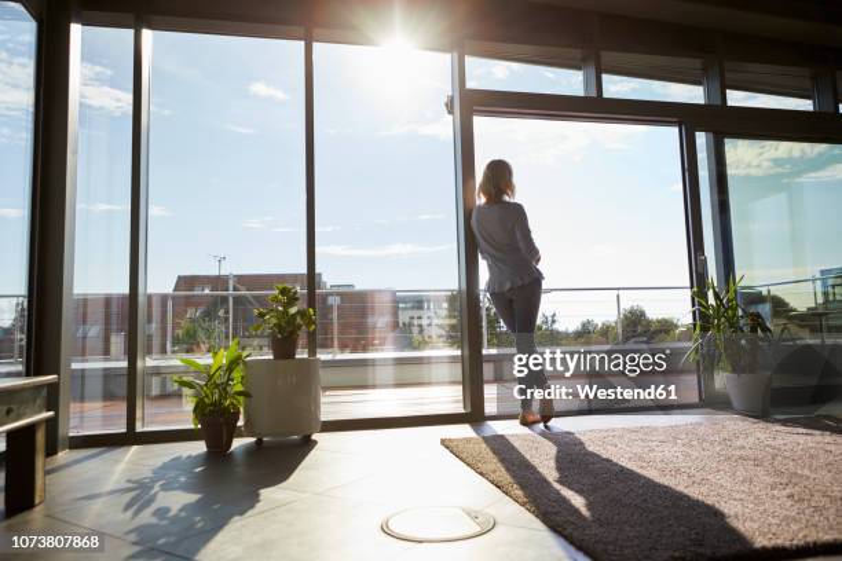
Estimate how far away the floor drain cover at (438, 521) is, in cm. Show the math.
Edge pixels: (380, 523), (495, 523)
Physical span ≈ 32.5 cm
Span in pixels = 495 - 380 = 115 px
Focal length ≈ 570 px
Depth = focal length * physical span / span in pixels = 570 * 32.5 / 115 = 161.1 cm
